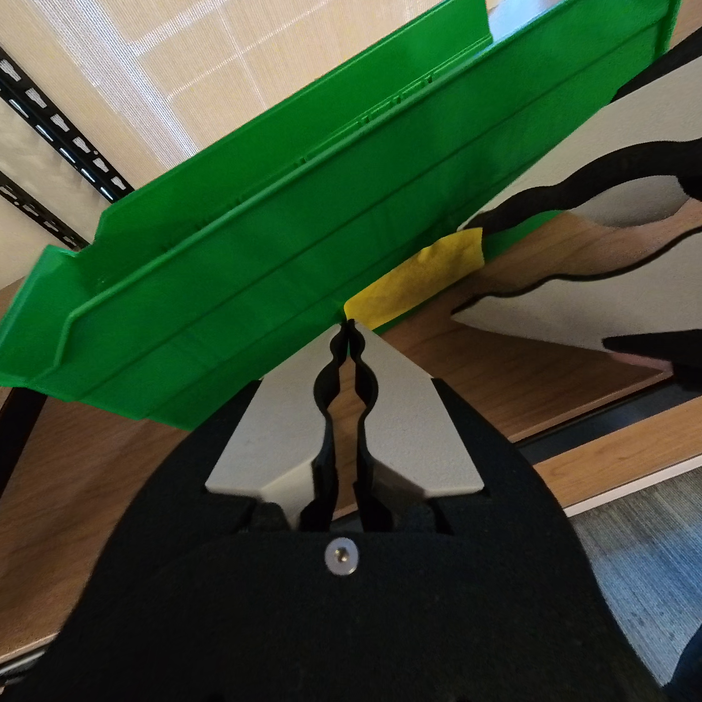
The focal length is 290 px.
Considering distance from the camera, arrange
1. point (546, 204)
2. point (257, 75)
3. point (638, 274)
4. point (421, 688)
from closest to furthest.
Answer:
point (421, 688) < point (638, 274) < point (546, 204) < point (257, 75)

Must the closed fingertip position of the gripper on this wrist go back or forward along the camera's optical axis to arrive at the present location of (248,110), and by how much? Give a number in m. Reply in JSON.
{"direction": "forward", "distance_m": 0.330}

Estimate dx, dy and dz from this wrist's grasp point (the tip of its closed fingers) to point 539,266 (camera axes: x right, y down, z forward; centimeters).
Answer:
(10.7, -3.3, 1.3)

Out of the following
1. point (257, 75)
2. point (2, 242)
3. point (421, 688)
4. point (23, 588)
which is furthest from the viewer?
point (2, 242)

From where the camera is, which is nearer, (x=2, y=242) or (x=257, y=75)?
(x=257, y=75)

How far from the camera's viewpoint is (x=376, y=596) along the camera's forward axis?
4.5 centimetres

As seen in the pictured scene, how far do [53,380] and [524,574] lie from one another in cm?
13.4

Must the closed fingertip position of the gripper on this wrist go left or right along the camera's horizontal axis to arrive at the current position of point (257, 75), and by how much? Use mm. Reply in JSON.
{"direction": "left", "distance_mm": 144}

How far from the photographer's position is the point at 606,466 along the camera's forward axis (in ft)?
1.683

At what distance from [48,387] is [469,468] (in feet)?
0.419

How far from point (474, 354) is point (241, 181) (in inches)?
6.77

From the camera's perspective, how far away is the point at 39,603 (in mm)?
155

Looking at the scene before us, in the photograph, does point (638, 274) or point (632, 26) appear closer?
point (638, 274)

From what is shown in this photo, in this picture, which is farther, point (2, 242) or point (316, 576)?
point (2, 242)

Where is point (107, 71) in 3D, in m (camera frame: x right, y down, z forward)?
(-0.340, -0.390, 0.410)

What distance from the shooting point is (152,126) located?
0.463 meters

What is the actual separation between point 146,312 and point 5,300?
66.9 centimetres

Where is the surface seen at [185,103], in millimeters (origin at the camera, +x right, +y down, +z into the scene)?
(-256, -383, 456)

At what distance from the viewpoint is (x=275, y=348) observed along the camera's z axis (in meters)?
0.139

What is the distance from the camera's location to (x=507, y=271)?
6.77 inches

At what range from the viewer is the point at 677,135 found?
8.0 cm

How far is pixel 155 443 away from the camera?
191 millimetres

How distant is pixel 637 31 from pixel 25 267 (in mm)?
833

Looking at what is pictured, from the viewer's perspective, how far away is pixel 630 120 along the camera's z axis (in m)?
0.089

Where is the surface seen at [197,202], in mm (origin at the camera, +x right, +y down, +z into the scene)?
(-91, -88, 174)

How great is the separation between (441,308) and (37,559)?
27.7cm

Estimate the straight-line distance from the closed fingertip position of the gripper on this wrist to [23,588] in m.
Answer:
0.233
